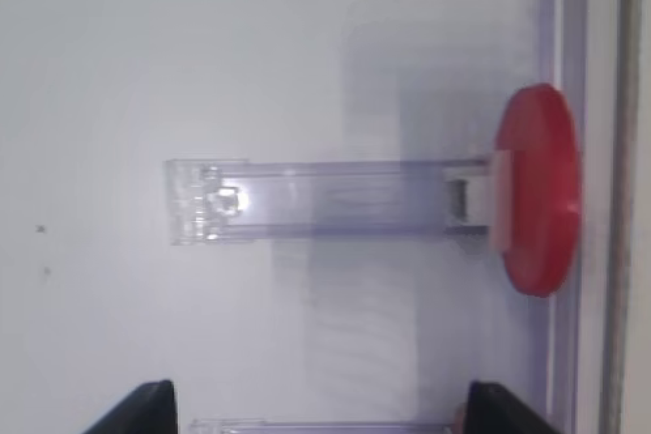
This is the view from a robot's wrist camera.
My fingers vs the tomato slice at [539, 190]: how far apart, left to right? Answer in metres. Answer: Best guess: 0.078 metres right.
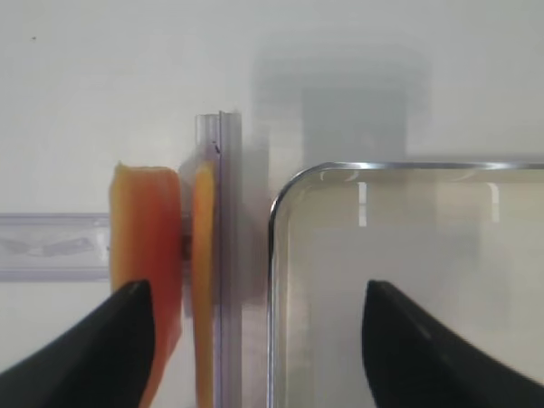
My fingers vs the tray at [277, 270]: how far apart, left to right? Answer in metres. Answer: Best guess: 0.011 metres right.
